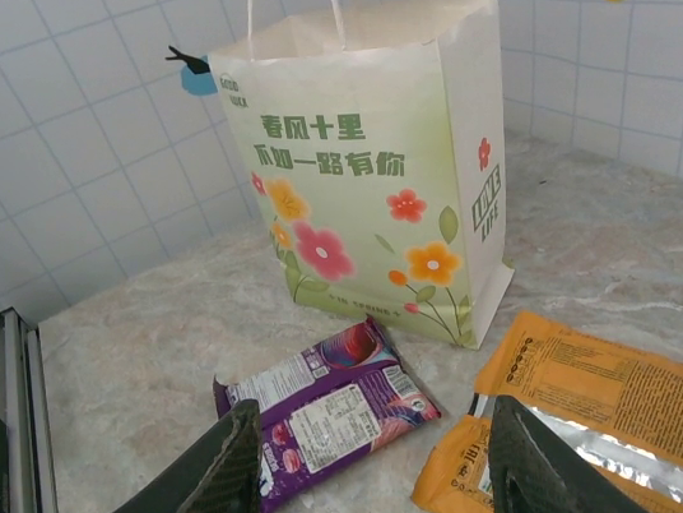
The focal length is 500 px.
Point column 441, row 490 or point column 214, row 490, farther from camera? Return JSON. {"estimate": "point column 441, row 490"}
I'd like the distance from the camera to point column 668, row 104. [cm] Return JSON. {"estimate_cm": 55.8}
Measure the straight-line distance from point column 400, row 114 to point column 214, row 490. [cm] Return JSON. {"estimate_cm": 28.3}
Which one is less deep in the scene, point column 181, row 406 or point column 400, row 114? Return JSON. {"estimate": "point column 400, row 114"}
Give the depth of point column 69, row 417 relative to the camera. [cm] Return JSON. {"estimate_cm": 48.9}
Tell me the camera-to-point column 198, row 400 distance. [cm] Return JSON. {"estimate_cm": 46.8}
